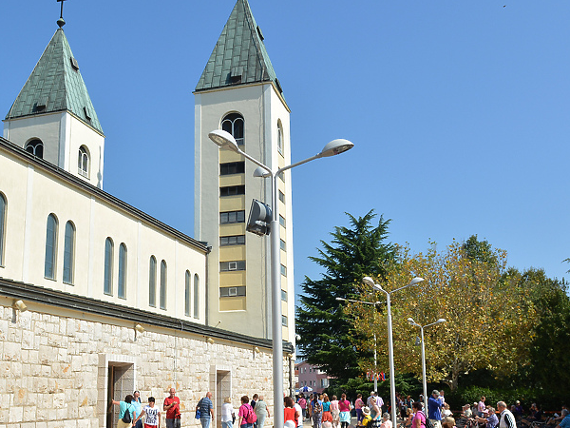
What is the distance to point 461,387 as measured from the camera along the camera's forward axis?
152ft

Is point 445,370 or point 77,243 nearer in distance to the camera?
point 77,243

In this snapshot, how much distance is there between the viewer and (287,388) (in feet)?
142

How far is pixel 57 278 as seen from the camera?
2505 cm

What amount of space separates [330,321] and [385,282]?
7.50 meters

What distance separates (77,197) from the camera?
88.5 feet

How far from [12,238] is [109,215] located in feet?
22.1

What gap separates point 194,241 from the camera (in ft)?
129

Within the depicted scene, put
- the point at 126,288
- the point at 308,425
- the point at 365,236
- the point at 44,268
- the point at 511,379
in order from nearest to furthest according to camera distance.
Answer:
1. the point at 44,268
2. the point at 126,288
3. the point at 308,425
4. the point at 511,379
5. the point at 365,236

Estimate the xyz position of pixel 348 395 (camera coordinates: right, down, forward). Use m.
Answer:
(4.95, 14.17, 53.84)

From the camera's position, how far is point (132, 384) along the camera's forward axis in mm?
20805

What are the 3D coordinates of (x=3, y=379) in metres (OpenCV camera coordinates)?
(-6.50, 3.81, 15.79)

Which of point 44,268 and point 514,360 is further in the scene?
point 514,360

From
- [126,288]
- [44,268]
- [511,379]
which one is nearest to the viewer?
[44,268]

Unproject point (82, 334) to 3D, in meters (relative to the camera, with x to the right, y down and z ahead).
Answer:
(-5.62, 3.33, 18.98)

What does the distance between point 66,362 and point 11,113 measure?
31.3 meters

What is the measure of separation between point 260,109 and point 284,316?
1328cm

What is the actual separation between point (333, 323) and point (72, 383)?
39.2 meters

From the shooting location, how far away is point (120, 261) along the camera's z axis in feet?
100

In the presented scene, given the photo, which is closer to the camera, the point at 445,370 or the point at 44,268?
the point at 44,268

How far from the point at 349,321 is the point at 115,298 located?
94.0 feet

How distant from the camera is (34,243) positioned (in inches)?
951

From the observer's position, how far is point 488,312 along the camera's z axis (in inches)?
1666
